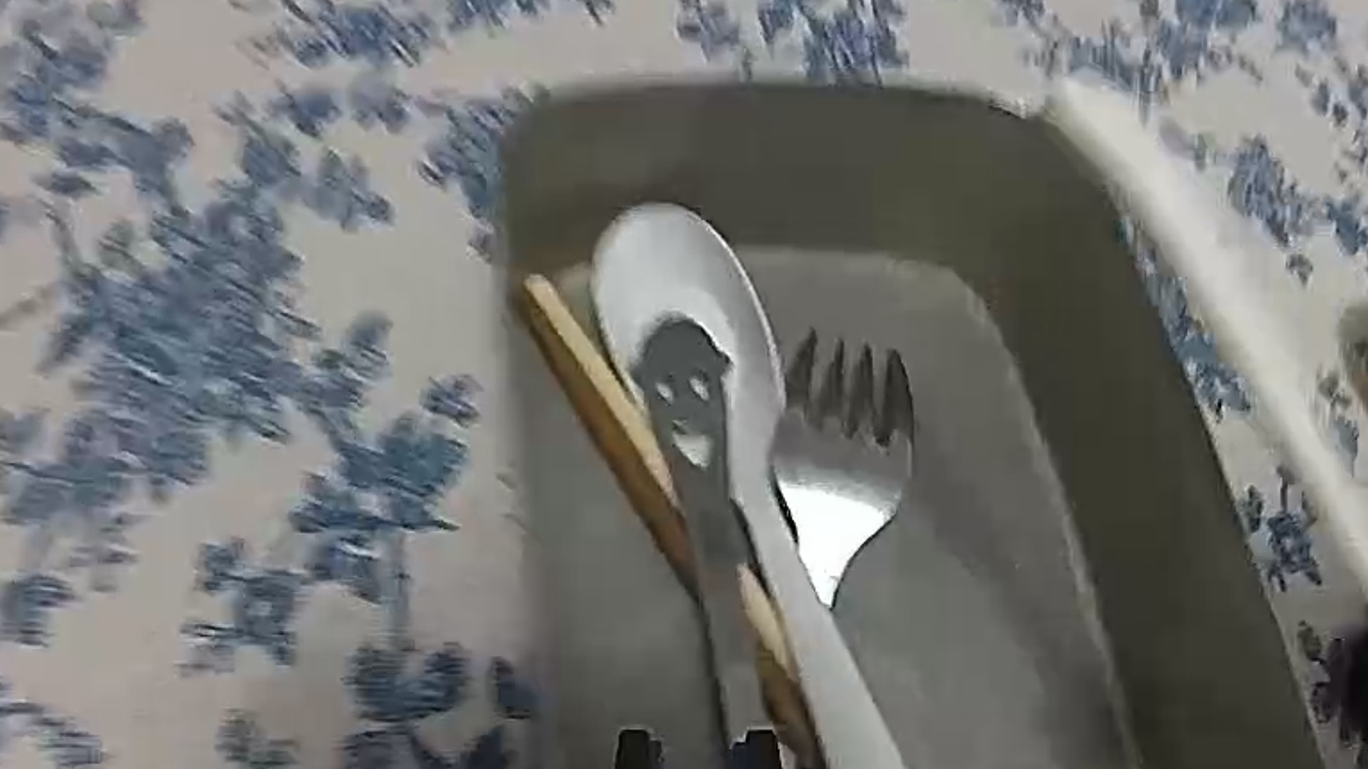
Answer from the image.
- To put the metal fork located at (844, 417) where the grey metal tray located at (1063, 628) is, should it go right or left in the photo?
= right
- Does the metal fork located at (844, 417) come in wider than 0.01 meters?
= yes
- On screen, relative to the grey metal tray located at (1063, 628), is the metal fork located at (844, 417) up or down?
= up
